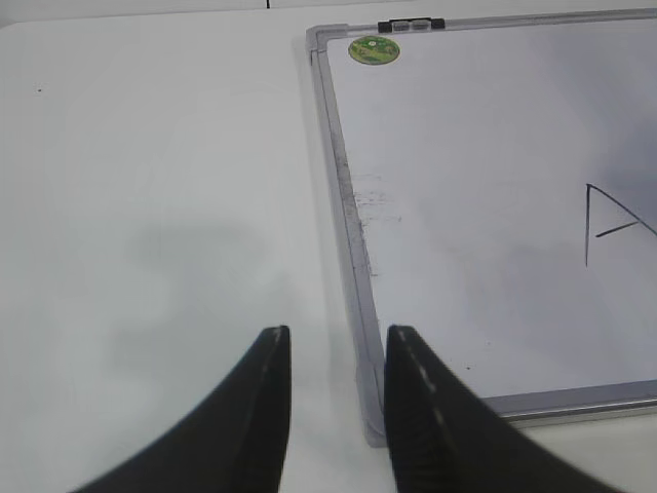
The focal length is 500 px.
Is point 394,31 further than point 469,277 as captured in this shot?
Yes

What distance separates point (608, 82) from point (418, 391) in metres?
0.523

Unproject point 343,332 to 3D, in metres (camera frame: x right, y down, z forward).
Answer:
(0.010, 0.070, 0.342)

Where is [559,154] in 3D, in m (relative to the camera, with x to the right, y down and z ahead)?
(0.200, -0.065, 0.441)

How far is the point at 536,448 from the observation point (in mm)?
72

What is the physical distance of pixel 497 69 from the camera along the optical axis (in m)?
0.520

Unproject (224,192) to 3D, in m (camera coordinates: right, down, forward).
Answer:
(-0.088, -0.031, 0.424)

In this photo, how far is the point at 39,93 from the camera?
507 millimetres

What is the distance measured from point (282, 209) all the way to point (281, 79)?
17.7 cm

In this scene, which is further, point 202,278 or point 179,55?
point 179,55

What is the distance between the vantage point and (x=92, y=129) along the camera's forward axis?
0.474 m

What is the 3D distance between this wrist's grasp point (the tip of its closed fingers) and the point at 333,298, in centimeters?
23.9

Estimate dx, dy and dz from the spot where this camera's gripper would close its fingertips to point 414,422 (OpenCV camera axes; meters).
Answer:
(0.012, 0.002, -0.033)

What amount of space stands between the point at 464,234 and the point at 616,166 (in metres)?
0.157

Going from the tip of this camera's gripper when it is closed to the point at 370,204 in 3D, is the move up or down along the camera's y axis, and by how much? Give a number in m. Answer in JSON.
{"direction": "up", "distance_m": 0.052}

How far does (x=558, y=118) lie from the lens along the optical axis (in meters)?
0.470

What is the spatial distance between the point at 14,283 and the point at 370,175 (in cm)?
28.1

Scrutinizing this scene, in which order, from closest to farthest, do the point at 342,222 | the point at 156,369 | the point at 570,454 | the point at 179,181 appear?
1. the point at 570,454
2. the point at 156,369
3. the point at 342,222
4. the point at 179,181

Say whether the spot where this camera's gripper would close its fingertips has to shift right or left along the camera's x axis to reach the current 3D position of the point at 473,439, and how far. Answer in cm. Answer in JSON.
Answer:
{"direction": "right", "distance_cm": 1.9}

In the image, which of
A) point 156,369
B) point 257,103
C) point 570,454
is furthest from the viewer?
point 257,103

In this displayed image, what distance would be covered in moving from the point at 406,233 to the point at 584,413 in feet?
0.539

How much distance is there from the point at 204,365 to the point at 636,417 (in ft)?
0.884

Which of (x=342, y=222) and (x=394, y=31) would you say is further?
(x=394, y=31)

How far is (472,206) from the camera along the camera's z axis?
403 millimetres

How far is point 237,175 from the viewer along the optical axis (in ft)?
1.434

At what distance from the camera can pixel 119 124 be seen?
478 mm

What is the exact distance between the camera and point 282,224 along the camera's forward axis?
40.3cm
